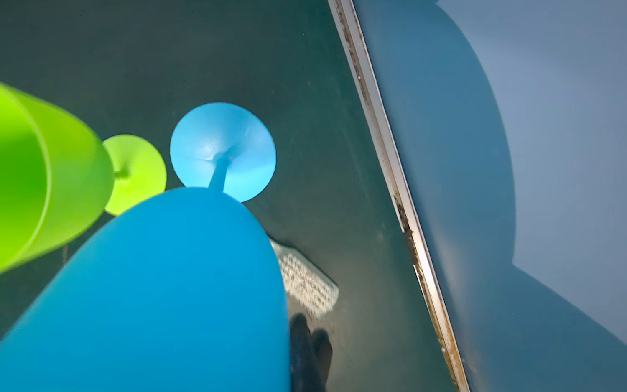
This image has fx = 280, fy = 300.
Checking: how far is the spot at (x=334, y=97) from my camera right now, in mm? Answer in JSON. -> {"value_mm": 292}
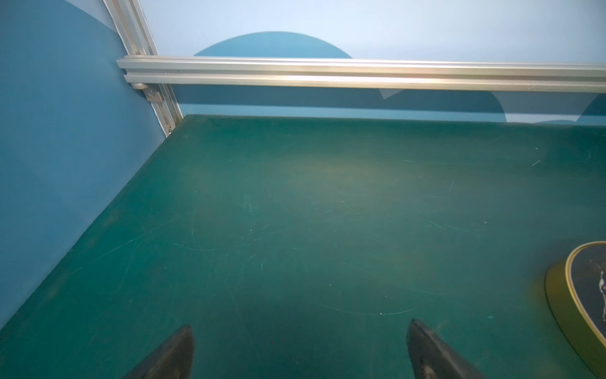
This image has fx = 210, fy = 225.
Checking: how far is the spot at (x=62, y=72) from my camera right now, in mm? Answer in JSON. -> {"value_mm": 253}
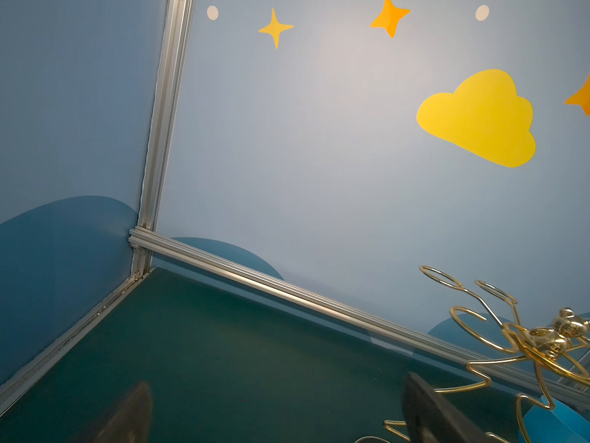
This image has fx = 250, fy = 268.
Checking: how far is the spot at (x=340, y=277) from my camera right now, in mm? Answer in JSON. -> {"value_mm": 624}
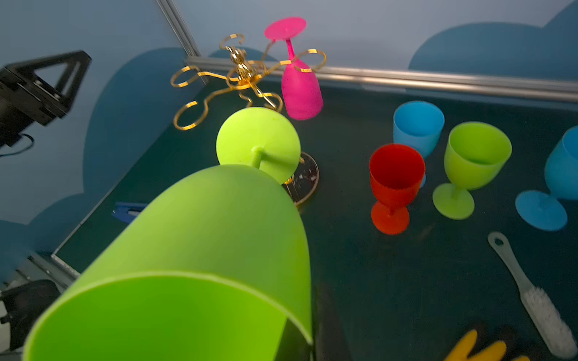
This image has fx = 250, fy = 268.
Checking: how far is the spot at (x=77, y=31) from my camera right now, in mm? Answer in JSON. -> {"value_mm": 661}
